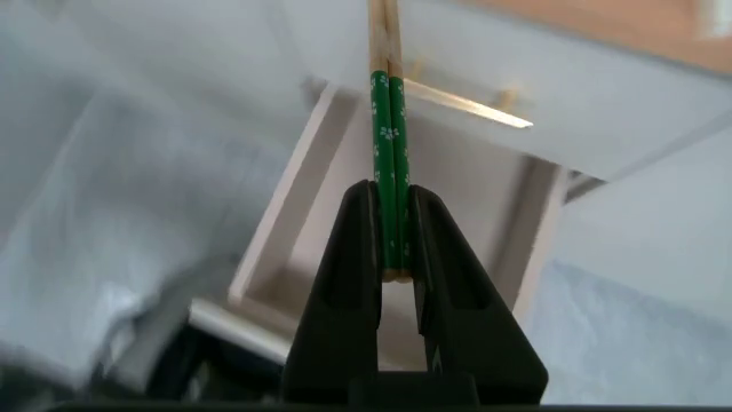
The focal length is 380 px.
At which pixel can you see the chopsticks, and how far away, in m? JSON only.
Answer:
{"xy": [387, 126], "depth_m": 0.138}

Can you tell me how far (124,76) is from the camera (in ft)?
2.631

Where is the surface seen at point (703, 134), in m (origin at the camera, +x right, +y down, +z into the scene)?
(0.297, -0.061, 0.326)

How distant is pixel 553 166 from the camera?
51.4 cm

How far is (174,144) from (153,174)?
0.104 m

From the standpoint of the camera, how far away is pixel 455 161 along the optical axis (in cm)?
64.7

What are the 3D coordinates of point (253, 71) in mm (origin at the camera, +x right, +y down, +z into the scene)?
(-161, -191, 539)

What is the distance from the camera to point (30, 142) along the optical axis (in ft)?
3.328

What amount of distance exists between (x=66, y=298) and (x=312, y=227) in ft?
3.002

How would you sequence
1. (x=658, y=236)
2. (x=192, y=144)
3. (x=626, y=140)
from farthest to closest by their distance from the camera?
1. (x=192, y=144)
2. (x=658, y=236)
3. (x=626, y=140)

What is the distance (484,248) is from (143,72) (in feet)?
2.380

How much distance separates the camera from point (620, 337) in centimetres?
93.5

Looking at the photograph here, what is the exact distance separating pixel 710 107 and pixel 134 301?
4.046 feet

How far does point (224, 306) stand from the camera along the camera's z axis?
44.6 centimetres

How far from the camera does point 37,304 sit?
42.36 inches

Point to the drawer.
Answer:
[326,223]

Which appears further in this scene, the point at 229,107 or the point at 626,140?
the point at 229,107

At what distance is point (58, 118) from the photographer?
41.43 inches

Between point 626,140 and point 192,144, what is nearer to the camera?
point 626,140
